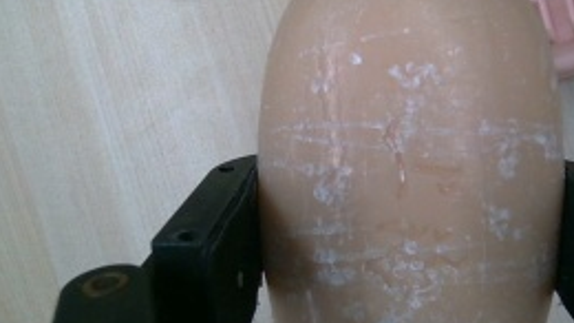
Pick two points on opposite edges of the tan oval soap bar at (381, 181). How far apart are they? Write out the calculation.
Real span ≈ 5.2 cm
Edge pixels: (261, 181), (561, 181)
Span in the image = 561 - 261 = 300 px
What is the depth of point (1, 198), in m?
0.18
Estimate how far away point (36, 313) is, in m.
0.18
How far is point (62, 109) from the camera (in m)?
0.18
